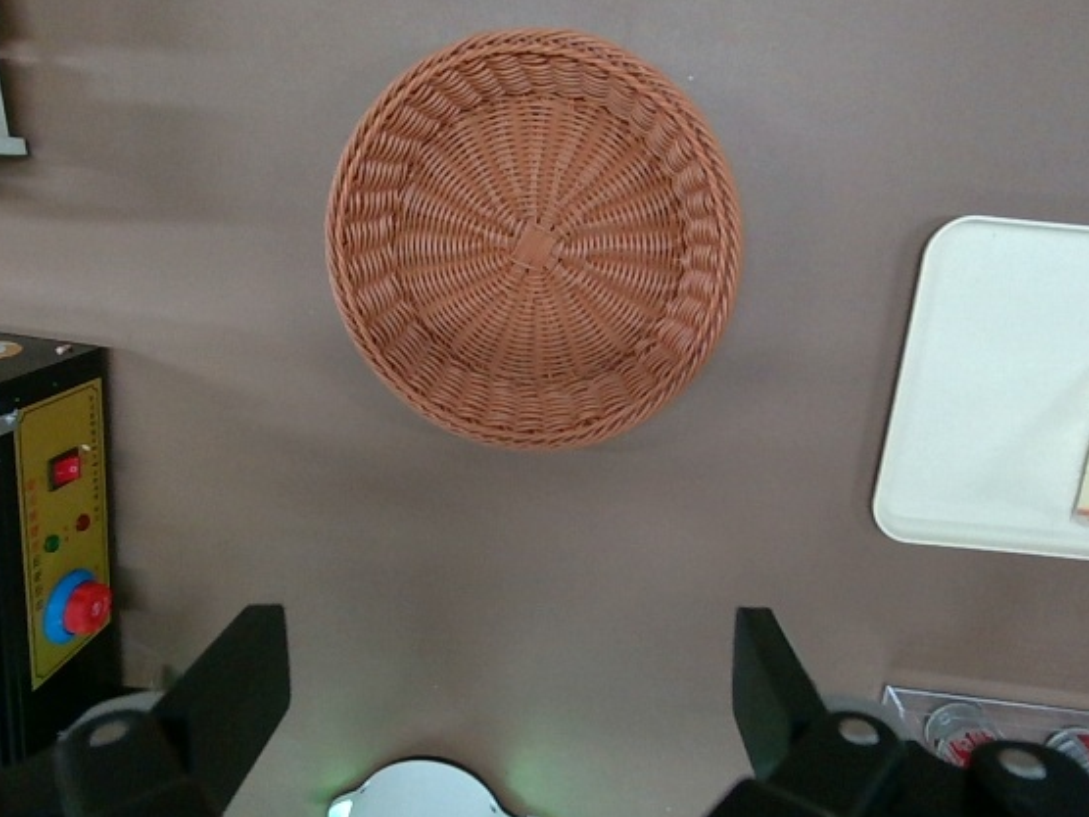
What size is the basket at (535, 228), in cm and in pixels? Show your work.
True span ~ 28.9 cm
Edge pixels: (532, 30), (532, 447)
Span in the image = 447 - 30 = 417 px
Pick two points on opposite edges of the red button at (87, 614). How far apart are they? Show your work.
True span ~ 4.2 cm
Edge pixels: (87, 582), (87, 633)
Span in the image = 633 - 582 = 51 px
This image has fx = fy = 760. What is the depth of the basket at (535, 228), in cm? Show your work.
Distance = focal length * true span / span in the image = 760 * 28.9 / 417 = 52.7 cm
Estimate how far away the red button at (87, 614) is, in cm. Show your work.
Distance = focal length * true span / span in the image = 760 * 4.2 / 51 = 62.6 cm
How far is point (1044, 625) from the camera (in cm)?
64.7
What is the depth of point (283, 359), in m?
0.620
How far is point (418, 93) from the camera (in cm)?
51.5
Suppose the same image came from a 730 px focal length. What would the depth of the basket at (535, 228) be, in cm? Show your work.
Distance = focal length * true span / span in the image = 730 * 28.9 / 417 = 50.6 cm
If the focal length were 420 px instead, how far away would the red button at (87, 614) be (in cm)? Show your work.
Distance = focal length * true span / span in the image = 420 * 4.2 / 51 = 34.6 cm
